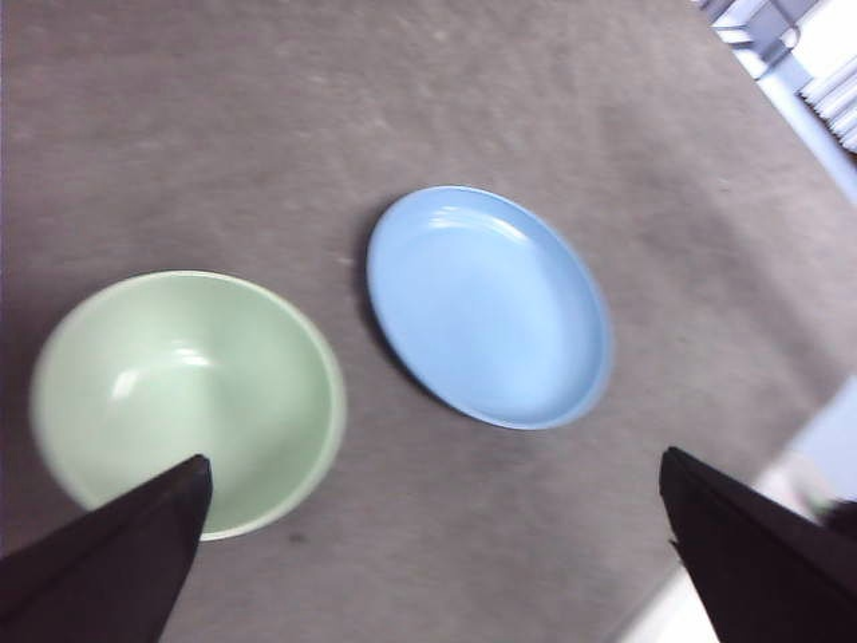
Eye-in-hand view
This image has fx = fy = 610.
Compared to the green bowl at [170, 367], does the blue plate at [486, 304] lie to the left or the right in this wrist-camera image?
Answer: right
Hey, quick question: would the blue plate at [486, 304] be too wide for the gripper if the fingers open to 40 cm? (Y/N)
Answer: N
